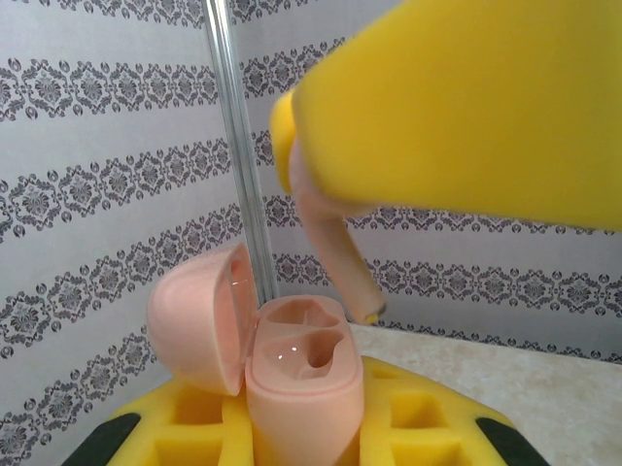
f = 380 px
Query: Out of the metal post @ column 238, row 146 and the pale pink earbud @ column 340, row 248, which is closer in?
Result: the pale pink earbud
Query: how much deeper in the frame is the spot at column 205, row 97 than the spot at column 555, row 318
Result: about 4.2 inches
Query: how far is the spot at column 205, row 97 from the pale pink earbud @ column 340, row 248 in real life
Result: about 29.3 inches
Query: How much is the distance from the spot at column 104, row 289 to the metal post @ column 238, row 146?
Result: about 15.0 inches
Query: When you look at this photo, can you tell me which of the two, the spot at column 519, row 342 or the spot at column 104, row 289, is positioned farther away from the camera that took it?
Result: the spot at column 519, row 342
Query: Is the spot at column 269, row 48 less than 20 inches out from the lens?
Result: no
Query: Can you measure the spot at column 269, row 48 to the spot at column 555, row 318?
Result: about 26.8 inches
